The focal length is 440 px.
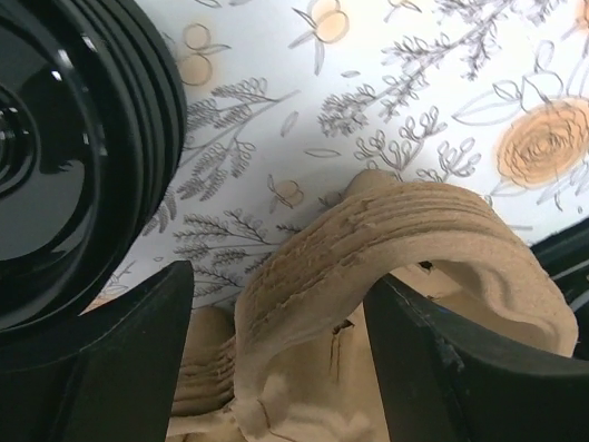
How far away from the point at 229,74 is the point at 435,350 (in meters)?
0.11

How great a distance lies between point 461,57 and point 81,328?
0.15 m

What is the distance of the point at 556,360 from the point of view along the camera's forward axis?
0.07 meters

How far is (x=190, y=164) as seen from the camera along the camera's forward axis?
0.558ft

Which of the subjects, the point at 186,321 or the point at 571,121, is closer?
the point at 186,321

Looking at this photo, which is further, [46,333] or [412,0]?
[412,0]

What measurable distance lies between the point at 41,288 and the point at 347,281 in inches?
3.22

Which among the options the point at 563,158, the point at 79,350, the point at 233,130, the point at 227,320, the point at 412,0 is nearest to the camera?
the point at 79,350

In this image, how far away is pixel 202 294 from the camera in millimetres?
216

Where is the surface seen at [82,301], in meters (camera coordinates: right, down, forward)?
(-0.057, 0.022, 0.116)

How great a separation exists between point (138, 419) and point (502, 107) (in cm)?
16.2

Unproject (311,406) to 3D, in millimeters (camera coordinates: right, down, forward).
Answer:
(6, 67, 158)

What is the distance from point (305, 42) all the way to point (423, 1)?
0.04 metres

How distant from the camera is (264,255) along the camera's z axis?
0.20m

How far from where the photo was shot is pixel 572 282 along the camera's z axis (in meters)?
0.23

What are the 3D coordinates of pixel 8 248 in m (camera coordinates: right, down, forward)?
(-0.075, 0.007, 0.111)

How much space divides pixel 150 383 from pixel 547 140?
173 mm

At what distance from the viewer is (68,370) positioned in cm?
6.6

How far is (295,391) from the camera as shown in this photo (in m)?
0.16

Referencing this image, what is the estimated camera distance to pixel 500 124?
0.569 ft

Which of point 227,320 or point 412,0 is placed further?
point 227,320

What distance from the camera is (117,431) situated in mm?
85

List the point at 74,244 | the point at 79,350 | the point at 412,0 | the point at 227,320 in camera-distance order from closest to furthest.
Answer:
the point at 79,350, the point at 74,244, the point at 412,0, the point at 227,320
